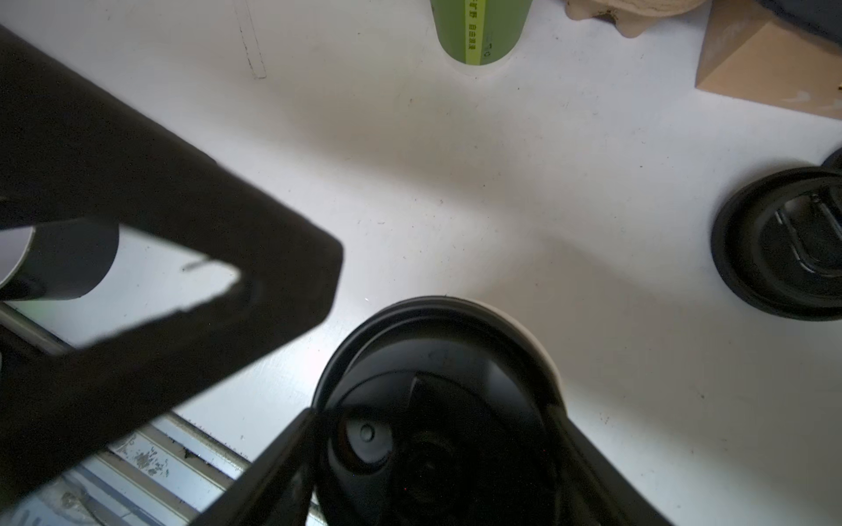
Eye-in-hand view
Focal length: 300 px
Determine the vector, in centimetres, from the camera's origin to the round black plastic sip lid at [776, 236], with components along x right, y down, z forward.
[20.8, -1.1, 17.7]
